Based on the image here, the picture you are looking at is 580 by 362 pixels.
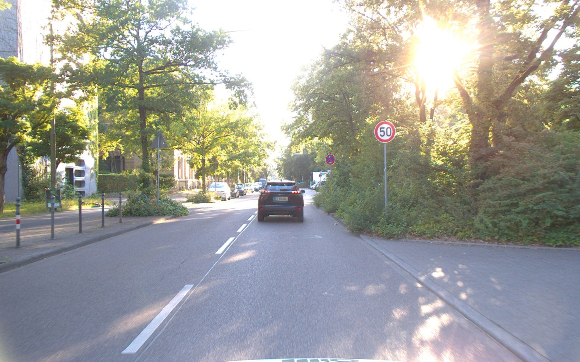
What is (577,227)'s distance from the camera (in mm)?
10282

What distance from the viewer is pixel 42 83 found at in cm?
1998

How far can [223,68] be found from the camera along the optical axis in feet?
72.1

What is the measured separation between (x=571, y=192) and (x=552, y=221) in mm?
841

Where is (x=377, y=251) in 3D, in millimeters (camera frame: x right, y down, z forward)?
(1797, 1534, 10638)

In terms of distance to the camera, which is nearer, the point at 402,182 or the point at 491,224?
the point at 491,224

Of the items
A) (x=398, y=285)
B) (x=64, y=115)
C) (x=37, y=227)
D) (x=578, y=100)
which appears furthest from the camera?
(x=64, y=115)

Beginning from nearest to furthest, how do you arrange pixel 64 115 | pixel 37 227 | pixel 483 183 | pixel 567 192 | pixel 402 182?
pixel 567 192 → pixel 483 183 → pixel 37 227 → pixel 402 182 → pixel 64 115

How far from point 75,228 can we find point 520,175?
12742 mm

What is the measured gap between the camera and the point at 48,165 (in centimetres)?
2978

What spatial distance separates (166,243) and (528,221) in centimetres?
835

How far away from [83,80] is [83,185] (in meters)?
19.2

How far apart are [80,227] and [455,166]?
1179 cm

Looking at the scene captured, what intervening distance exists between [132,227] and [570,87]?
24882 mm

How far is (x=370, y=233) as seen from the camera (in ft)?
44.5

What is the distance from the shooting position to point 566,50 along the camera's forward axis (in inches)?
494

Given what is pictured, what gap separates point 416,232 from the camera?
1252 cm

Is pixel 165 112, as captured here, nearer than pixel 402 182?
No

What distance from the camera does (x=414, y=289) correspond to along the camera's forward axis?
688cm

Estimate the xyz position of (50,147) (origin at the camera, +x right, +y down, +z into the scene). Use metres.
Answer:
(-13.11, -1.54, 26.14)

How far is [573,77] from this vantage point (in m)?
24.9

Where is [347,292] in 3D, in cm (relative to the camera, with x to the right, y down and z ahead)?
(73, 152, 677)
